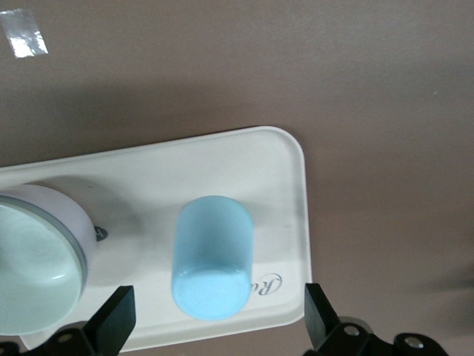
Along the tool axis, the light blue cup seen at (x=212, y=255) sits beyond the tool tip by 0.031m.
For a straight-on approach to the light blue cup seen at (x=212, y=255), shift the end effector 0.008m left and 0.009m up.
